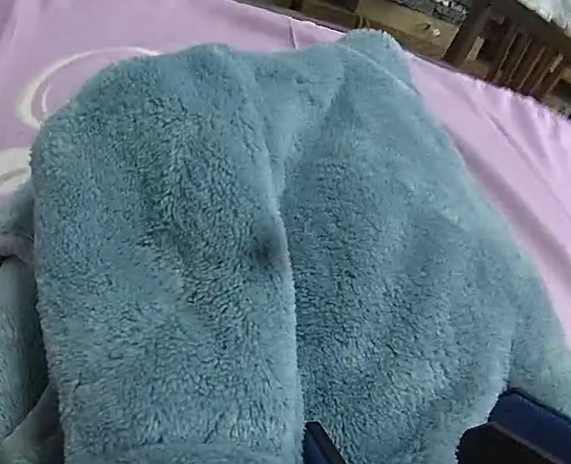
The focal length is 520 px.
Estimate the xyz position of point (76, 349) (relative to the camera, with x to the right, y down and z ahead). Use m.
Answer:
(-0.042, 0.024, 0.096)

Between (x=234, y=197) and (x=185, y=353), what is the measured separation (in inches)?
1.49

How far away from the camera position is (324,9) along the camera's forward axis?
111.0 cm

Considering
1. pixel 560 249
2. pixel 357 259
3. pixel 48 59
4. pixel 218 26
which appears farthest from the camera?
pixel 218 26

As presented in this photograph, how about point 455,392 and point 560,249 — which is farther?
point 560,249

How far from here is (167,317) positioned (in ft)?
0.336

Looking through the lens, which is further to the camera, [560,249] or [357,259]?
[560,249]

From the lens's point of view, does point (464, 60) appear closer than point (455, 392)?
No

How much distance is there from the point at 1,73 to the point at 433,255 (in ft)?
0.898

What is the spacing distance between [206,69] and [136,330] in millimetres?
78

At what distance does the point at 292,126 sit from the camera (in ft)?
0.532

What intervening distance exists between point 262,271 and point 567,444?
0.083 metres

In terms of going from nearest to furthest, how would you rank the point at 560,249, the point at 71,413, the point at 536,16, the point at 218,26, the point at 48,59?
the point at 71,413 < the point at 48,59 < the point at 560,249 < the point at 218,26 < the point at 536,16

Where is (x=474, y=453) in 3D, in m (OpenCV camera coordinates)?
(0.050, 0.051, 0.113)

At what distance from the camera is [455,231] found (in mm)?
166

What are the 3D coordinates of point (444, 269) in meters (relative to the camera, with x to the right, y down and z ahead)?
(0.050, 0.010, 0.155)

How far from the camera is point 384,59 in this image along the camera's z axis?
0.760ft

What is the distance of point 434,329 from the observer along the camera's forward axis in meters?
0.142

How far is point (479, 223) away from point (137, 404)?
0.136 m

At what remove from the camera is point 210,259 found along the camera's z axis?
11.0cm

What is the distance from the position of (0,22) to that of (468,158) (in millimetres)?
377

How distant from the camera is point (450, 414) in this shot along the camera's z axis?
0.430 feet

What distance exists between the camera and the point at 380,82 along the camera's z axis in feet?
0.676
